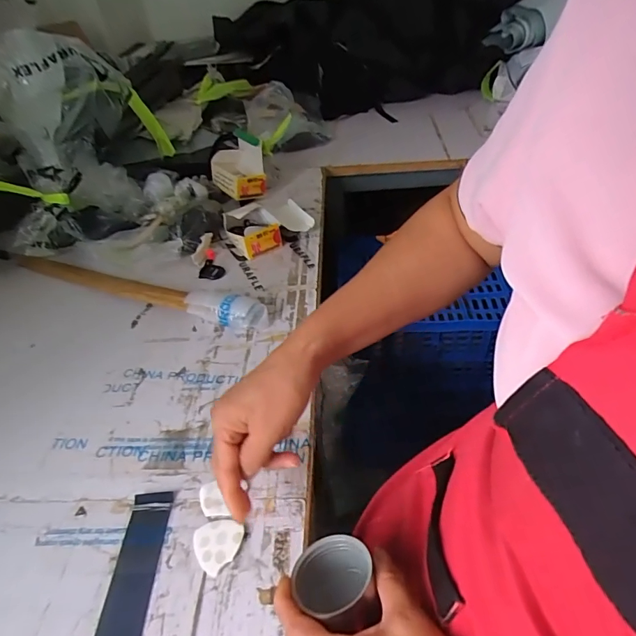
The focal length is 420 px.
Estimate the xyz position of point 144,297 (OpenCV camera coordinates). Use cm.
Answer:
(-25.8, -3.1, 63.1)

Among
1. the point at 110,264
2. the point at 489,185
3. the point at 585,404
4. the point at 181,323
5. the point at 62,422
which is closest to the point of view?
the point at 585,404

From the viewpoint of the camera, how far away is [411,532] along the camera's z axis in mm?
367

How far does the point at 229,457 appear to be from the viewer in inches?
13.28

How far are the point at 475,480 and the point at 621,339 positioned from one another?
0.609 feet

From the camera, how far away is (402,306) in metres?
0.383

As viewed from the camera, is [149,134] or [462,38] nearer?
[149,134]

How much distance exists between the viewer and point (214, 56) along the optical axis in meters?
1.224

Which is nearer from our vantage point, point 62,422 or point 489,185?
point 489,185

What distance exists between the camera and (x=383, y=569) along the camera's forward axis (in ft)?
1.021

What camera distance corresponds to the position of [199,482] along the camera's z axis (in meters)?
0.428

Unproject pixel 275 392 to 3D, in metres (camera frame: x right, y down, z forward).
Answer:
(-0.033, 0.058, 0.331)

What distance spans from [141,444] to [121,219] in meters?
0.438

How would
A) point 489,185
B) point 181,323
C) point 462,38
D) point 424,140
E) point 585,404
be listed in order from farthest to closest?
point 462,38 → point 424,140 → point 181,323 → point 489,185 → point 585,404

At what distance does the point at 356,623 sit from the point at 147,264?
1.920 ft

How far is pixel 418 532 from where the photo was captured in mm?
363

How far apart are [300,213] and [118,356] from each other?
0.386 meters

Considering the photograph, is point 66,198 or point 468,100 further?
point 468,100

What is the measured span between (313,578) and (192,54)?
133.8cm

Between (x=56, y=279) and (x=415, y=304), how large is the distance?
24.25 inches

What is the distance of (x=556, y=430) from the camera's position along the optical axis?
0.182 m

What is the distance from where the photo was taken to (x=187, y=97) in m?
1.022

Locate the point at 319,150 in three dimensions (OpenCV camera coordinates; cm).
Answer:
(0.4, -40.7, 103.1)
